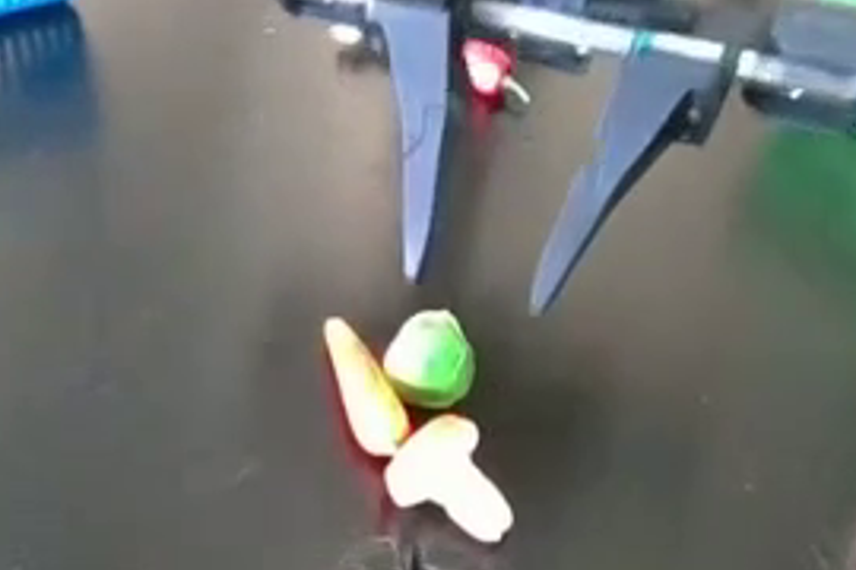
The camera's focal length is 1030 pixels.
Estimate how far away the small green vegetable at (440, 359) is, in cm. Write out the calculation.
Physical span ≈ 2.5 cm
Edge pixels: (385, 359), (473, 359)
Apparent span = 473 - 385 = 88 px
Distance = focal length * physical span / apparent span = 1030 * 2.5 / 88 = 29.3 cm
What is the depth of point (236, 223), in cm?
35.5
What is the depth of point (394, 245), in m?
0.350
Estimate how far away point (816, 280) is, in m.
0.350
